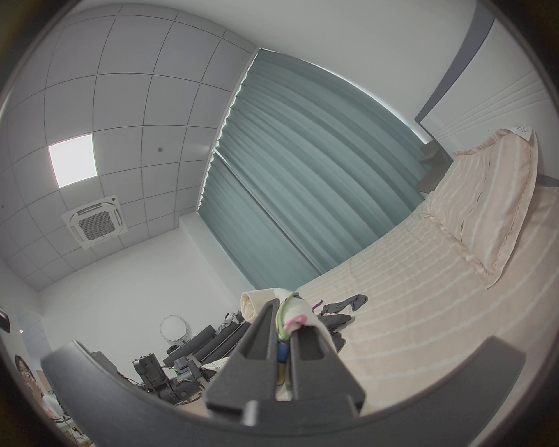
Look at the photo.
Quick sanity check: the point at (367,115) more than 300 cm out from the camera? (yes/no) No
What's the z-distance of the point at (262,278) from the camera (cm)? 263.2 cm
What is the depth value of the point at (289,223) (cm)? 191.3 cm
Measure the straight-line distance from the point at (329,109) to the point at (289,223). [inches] 54.1 in
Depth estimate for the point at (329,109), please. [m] 1.216 m
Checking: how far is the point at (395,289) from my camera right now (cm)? 49.4 cm
